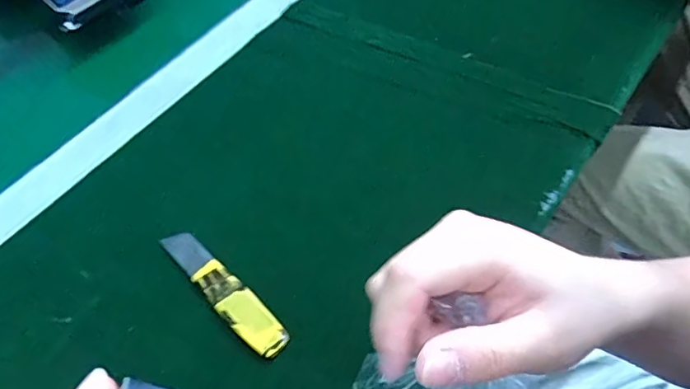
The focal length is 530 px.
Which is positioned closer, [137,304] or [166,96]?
[137,304]

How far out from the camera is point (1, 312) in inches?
13.73

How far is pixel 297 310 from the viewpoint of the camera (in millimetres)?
332

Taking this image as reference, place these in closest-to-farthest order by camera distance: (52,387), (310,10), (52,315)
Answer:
1. (52,387)
2. (52,315)
3. (310,10)

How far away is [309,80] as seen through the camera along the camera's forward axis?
45.3 centimetres

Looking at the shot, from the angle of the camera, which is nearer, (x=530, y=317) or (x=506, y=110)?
(x=530, y=317)

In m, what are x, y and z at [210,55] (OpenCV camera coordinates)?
(-0.123, -0.127, 0.485)

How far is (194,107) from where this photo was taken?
0.446 m

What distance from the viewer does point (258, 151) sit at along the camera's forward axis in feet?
1.371

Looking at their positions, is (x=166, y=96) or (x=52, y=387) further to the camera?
(x=166, y=96)

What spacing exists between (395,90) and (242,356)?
241mm

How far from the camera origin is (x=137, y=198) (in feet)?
1.287

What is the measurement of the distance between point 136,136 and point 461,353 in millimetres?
351

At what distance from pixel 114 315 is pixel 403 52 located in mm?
299

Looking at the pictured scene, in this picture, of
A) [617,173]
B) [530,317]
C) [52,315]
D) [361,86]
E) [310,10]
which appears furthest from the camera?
[617,173]

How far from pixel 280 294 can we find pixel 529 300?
182 mm

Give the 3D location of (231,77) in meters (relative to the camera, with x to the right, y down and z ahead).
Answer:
(-0.099, -0.103, 0.463)

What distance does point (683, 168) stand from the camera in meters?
0.634

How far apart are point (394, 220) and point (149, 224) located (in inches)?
6.89

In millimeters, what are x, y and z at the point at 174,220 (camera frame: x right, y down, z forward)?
(-121, 18, 373)

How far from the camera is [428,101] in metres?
0.423

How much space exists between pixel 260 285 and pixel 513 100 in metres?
0.236

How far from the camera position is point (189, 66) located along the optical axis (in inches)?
19.20
